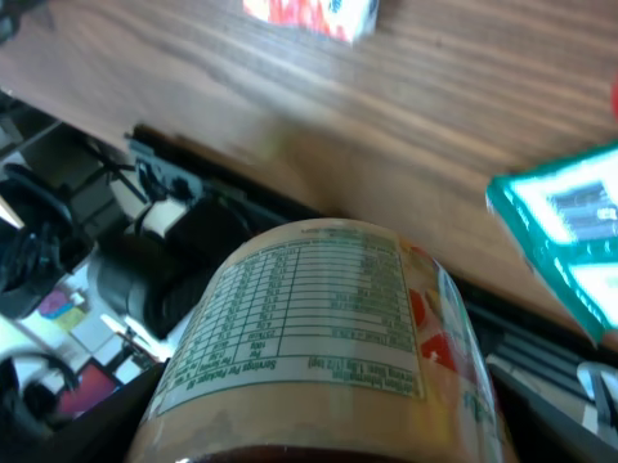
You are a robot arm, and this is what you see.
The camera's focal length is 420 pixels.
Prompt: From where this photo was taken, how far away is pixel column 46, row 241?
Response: ~2203 millimeters

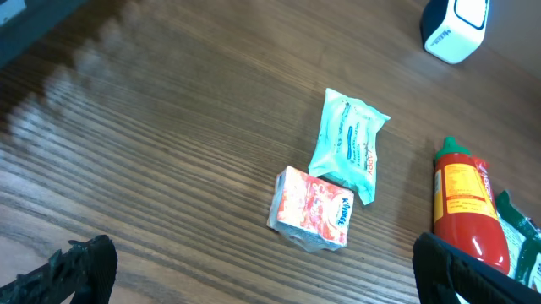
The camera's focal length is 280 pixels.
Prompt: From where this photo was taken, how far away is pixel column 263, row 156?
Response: ~278 millimeters

